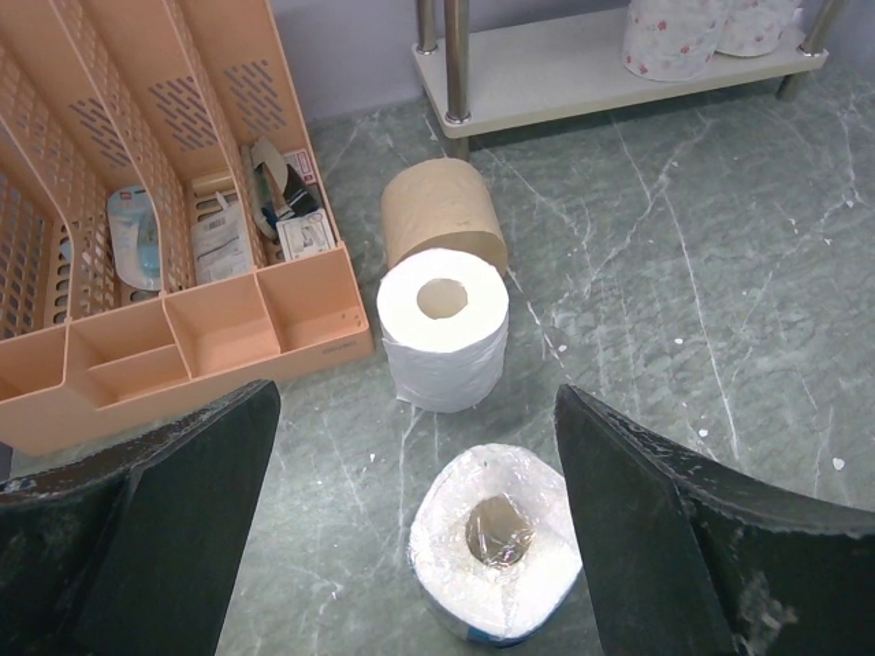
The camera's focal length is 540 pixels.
Between the white roll at (440, 330) and the blue-wrapped roll at (495, 554), the object the gripper's fingertips would have to travel a shorter distance to reach is the blue-wrapped roll.
toward the brown roll at (440, 211), the camera-relative depth direction for the blue-wrapped roll at (495, 554): farther
Sliding the blue-wrapped roll at (495, 554) over to the brown roll at (440, 211) would move it in the image in this vertical direction: up.
